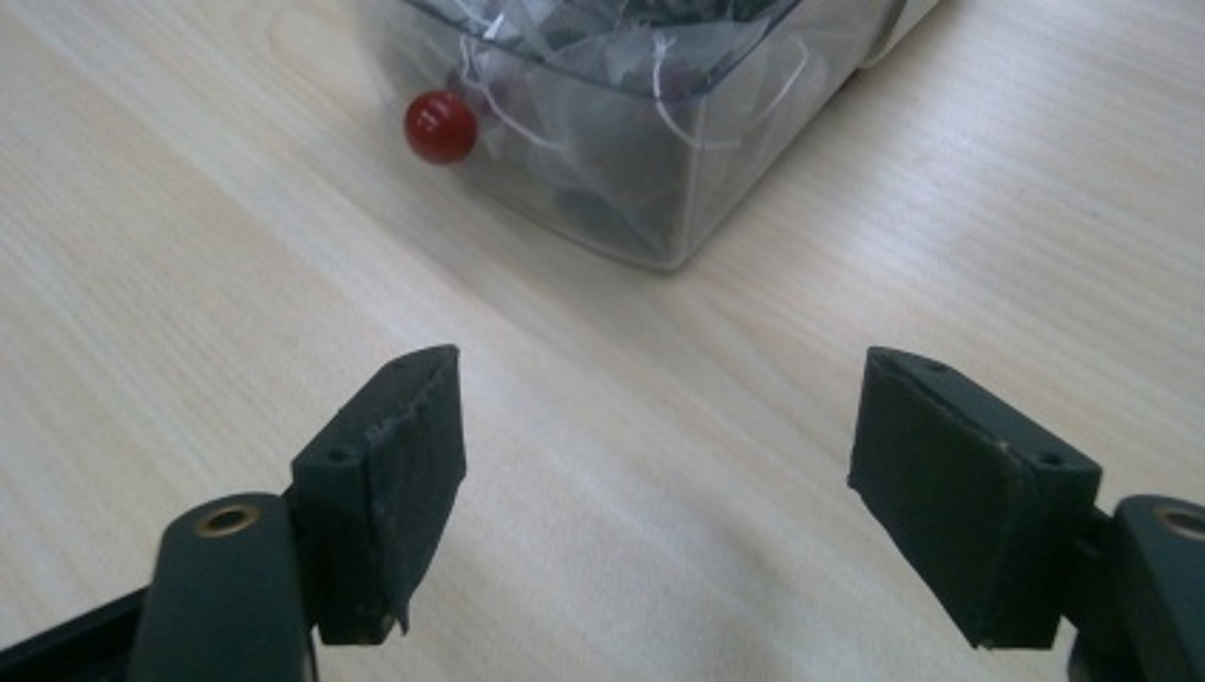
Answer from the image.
> is the small red knob over 4 cm wide
(Y/N)
N
> Need depth of the small red knob from the camera.
14.5 cm
